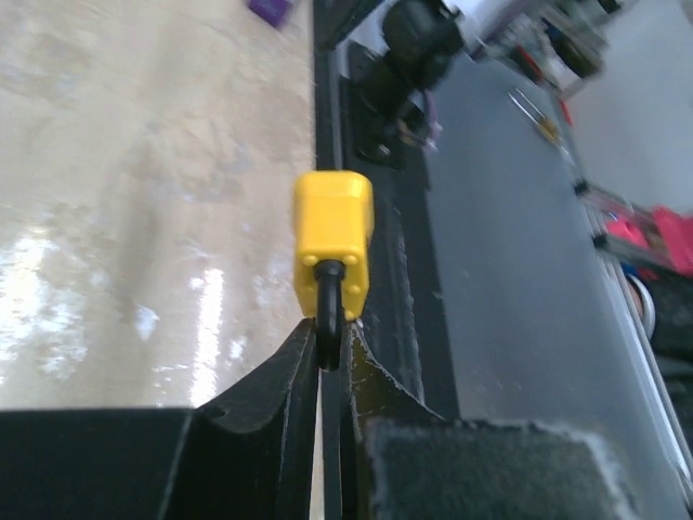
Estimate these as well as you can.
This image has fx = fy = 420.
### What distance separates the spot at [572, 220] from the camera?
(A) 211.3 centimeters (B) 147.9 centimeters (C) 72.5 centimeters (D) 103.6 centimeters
(C) 72.5 centimeters

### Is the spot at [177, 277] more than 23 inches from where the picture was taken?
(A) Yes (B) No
(B) No

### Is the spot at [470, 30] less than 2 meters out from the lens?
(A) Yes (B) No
(A) Yes

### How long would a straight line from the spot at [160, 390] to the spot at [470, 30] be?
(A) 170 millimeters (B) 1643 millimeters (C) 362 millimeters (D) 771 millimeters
(D) 771 millimeters

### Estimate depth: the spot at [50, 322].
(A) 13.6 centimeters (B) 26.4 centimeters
(B) 26.4 centimeters

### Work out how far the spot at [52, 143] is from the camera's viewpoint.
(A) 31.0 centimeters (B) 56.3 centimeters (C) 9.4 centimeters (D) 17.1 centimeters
(A) 31.0 centimeters

